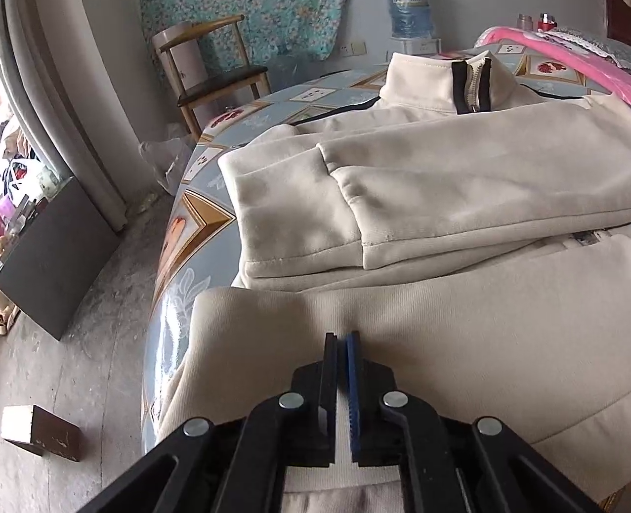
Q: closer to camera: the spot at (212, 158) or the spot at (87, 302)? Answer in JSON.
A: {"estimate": "spot at (212, 158)"}
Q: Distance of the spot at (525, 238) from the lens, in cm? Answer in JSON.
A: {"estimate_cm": 13.6}
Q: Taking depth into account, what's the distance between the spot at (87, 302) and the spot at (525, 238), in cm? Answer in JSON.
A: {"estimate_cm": 143.6}
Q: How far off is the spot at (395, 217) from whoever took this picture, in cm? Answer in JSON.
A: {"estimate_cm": 15.8}
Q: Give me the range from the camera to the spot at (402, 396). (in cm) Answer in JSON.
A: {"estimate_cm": 7.7}
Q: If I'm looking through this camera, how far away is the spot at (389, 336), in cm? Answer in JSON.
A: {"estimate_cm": 12.7}
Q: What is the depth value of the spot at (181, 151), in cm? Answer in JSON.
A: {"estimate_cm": 133.4}
